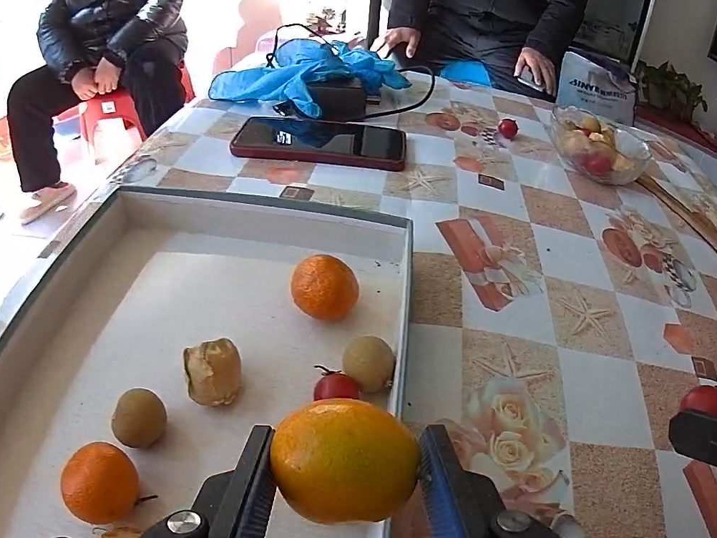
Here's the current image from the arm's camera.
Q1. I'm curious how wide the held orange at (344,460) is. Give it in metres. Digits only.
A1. 0.036

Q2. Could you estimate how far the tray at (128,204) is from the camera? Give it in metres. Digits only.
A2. 0.277

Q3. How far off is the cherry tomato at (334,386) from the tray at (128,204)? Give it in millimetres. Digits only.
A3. 204

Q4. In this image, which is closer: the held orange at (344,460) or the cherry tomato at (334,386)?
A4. held orange

